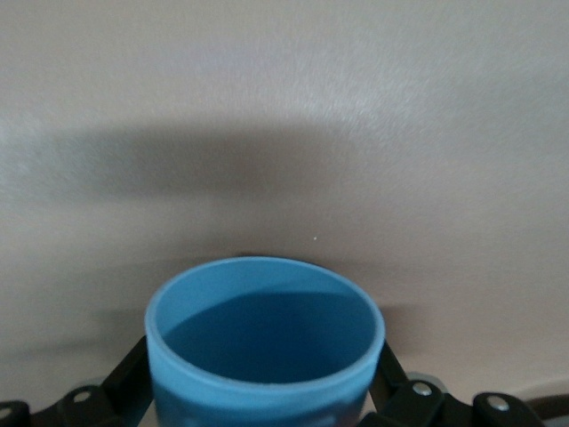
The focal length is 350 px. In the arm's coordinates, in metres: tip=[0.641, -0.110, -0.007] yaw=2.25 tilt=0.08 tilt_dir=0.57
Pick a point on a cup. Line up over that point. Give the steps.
Cup: pixel (265, 350)
Going straight down, the gripper lands at: (264, 340)
Error right in the image ≈ 0.002 m
Error up in the image ≈ -0.001 m
Image right, in the arm's axes = (cos(yaw), sin(yaw)) = (cos(2.25), sin(2.25)) = (-0.628, 0.778)
Image up, in the arm's axes = (-sin(yaw), cos(yaw)) = (-0.778, -0.628)
Move = error right · image right + error up · image up = 0.002 · (-0.628, 0.778) + (-0.001) · (-0.778, -0.628) = (0.000, 0.002) m
Goal = tip + move = (0.641, -0.110) + (0.000, 0.002) = (0.641, -0.108) m
Distance to move = √(0.000² + 0.002²) = 0.002 m
Lined up to begin with (within 0.02 m)? 0.002 < 0.02, so yes
